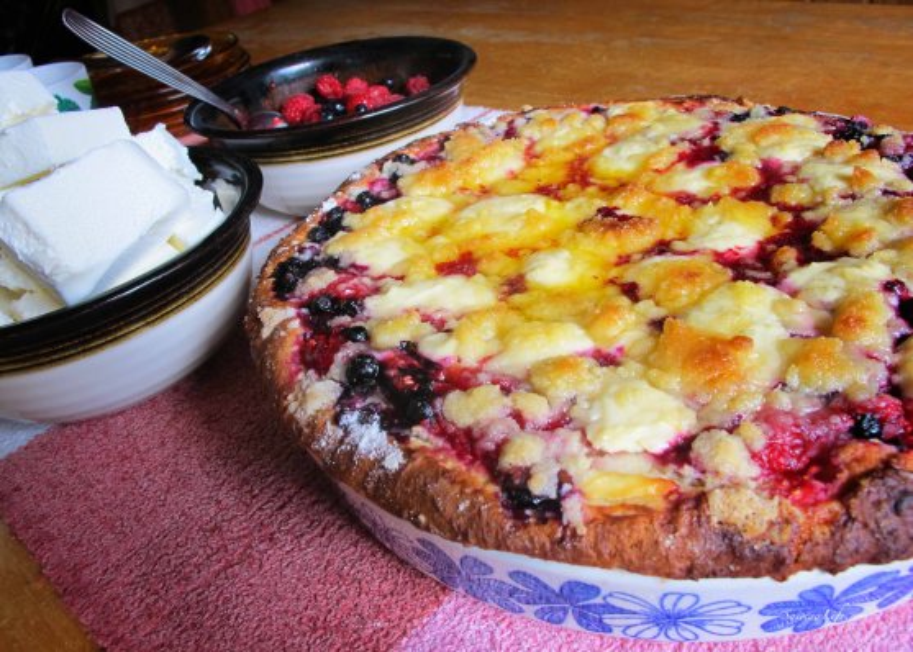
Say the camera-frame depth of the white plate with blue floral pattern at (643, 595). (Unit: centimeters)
About 40.2 cm from the camera.
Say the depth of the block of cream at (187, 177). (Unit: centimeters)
About 59.4 cm from the camera.
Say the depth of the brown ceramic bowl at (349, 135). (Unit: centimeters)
About 62.6 cm from the camera.
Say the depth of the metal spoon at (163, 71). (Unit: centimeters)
About 65.1 cm from the camera.
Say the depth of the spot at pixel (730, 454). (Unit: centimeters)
About 40.8 cm from the camera.
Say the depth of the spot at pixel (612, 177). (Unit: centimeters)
About 55.8 cm from the camera.
